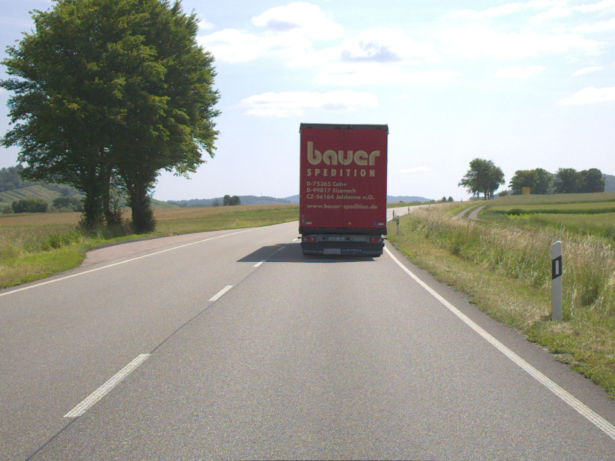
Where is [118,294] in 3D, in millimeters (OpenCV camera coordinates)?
(-3284, 1112, 22969)

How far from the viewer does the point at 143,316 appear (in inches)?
729

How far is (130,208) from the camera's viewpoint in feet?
225

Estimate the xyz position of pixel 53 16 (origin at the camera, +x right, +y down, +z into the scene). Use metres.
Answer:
(-12.49, -10.45, 64.81)

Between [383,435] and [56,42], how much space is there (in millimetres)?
59903

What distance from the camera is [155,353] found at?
1380cm

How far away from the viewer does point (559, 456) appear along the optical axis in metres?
8.25

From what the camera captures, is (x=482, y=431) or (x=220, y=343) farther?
(x=220, y=343)

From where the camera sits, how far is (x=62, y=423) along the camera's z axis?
9.34 m

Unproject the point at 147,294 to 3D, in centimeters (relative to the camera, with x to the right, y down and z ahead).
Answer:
(-277, 111, 2281)

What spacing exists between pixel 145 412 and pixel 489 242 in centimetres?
3125

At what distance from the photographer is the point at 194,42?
2670 inches

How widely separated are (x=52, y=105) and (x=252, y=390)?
55140 millimetres

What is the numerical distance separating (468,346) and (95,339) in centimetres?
426

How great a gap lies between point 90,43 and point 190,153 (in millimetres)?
11603

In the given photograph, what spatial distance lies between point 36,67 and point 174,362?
54628 mm

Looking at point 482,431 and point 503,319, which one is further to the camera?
point 503,319

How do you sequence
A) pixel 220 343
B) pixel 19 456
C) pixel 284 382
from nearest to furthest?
pixel 19 456 → pixel 284 382 → pixel 220 343

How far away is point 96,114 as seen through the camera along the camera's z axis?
6288 centimetres

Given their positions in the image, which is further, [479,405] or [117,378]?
[117,378]

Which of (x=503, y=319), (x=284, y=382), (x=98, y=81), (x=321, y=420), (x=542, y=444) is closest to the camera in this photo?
(x=542, y=444)

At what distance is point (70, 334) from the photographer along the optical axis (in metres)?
15.8

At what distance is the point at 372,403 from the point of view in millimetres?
10358
